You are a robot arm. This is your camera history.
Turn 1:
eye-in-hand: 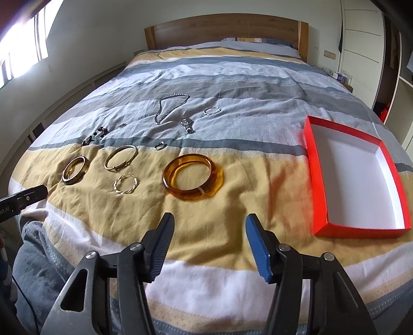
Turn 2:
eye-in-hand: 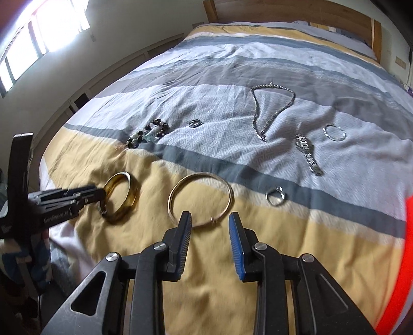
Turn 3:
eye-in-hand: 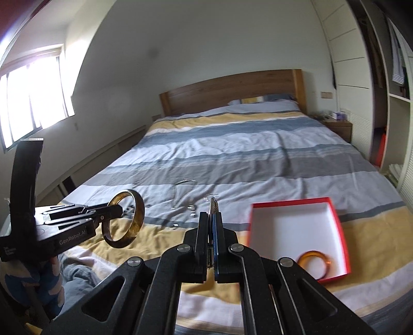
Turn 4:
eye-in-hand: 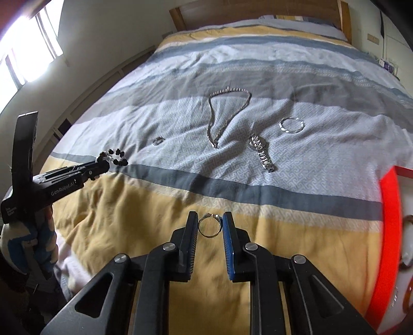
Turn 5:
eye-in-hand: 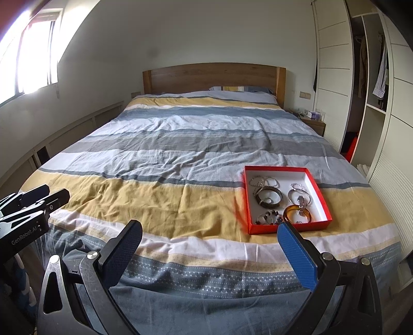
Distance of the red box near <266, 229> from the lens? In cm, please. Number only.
29.9
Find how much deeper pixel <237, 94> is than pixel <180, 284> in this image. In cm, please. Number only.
136.3
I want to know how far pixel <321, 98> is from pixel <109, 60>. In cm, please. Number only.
287.7
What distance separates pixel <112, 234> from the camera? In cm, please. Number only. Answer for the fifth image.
28.0
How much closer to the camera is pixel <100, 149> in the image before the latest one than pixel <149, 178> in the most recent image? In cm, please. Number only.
16.1
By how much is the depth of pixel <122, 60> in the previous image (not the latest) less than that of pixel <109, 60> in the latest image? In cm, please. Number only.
22.3
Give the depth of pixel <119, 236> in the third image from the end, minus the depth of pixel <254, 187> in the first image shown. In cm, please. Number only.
21.6
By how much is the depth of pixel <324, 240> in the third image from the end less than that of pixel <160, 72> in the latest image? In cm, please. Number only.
145.2
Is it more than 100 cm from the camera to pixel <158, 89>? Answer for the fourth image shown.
Nope.
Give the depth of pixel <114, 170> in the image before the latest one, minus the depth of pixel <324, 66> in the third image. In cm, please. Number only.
-96.0
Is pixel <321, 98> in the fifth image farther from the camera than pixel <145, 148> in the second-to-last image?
Yep.
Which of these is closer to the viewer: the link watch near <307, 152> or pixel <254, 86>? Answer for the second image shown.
link watch near <307, 152>
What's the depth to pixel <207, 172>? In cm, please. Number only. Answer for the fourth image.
20.0
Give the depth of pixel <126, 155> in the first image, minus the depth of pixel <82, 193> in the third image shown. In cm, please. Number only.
-47.0
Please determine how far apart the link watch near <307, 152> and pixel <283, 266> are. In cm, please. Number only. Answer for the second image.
16.0
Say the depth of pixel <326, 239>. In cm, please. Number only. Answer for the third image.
26.4
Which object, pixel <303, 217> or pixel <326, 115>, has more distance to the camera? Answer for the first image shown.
pixel <326, 115>
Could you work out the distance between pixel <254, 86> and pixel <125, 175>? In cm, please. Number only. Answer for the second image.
28.4
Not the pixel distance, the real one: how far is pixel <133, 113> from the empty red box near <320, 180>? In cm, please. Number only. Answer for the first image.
44.0
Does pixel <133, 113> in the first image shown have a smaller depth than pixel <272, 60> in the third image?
Yep.
